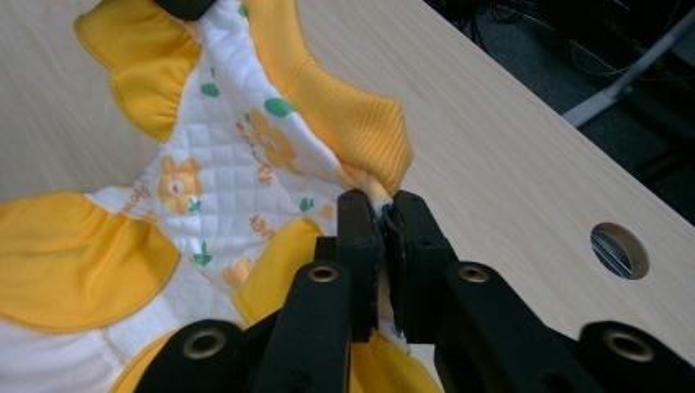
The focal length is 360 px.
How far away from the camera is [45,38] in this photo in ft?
1.005

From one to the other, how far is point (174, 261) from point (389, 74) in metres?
0.254

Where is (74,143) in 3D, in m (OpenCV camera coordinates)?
(-0.202, -0.039, 0.262)

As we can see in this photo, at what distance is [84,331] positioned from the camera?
201mm

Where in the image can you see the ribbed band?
[353,115]

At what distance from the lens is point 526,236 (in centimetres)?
28.4

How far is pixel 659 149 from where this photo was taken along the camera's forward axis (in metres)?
1.309

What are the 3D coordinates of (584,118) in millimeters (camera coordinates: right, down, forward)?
(870, -284, 1296)

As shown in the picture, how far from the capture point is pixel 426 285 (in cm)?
7.5

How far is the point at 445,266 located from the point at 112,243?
22.7 cm

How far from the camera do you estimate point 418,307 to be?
0.248 feet

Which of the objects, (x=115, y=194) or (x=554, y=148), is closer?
(x=115, y=194)

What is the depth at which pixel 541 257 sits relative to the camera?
0.907ft

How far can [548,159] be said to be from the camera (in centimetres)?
32.9

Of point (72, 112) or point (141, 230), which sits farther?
point (72, 112)

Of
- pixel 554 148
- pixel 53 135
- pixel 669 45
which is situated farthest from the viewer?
pixel 669 45

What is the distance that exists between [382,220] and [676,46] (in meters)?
1.548
